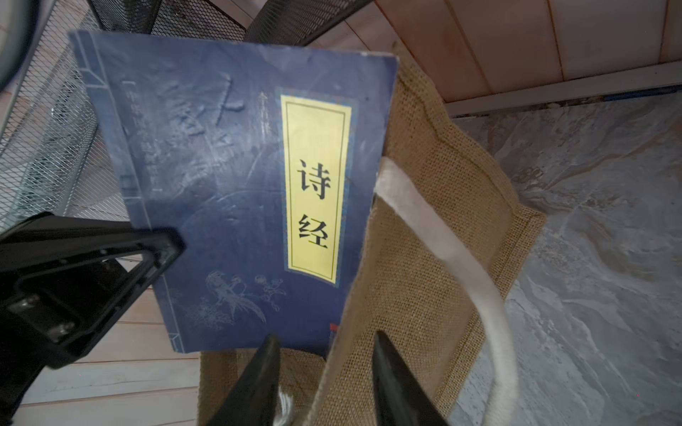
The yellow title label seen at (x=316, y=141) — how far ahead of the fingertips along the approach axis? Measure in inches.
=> 1.6 in
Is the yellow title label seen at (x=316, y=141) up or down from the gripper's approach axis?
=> up
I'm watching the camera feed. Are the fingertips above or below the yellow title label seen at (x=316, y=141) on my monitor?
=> below
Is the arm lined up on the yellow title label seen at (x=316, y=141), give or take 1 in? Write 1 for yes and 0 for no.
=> 0
